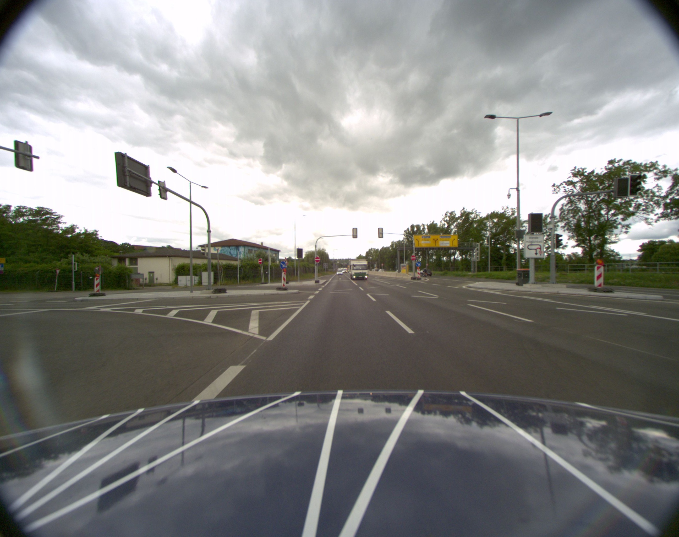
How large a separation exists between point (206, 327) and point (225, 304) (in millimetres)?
5571

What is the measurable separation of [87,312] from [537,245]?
908 inches

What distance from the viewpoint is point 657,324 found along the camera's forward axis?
6121 mm

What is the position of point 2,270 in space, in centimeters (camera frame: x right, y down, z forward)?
(-3817, -3, 2691)

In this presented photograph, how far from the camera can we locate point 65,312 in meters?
10.9

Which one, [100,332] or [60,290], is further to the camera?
[60,290]

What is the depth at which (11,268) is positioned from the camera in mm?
27949

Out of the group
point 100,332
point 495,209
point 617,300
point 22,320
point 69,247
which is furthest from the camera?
point 495,209

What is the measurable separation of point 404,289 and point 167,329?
14.5m

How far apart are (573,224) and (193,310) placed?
4697 cm

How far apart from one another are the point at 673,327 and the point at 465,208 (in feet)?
248

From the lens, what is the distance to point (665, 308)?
837cm

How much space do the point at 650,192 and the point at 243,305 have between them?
42.9m

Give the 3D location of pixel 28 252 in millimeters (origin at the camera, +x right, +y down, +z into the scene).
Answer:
(-42771, -2569, 32654)

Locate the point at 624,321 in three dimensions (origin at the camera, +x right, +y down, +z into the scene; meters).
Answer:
(7.77, 1.37, 6.53)

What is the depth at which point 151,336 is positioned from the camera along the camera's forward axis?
21.5 ft

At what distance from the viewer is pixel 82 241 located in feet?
138

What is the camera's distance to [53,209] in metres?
37.0

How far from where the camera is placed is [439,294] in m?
14.0

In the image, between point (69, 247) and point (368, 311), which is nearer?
point (368, 311)

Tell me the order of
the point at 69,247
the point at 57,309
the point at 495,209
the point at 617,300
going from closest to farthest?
the point at 617,300, the point at 57,309, the point at 69,247, the point at 495,209

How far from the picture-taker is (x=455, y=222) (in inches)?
2775
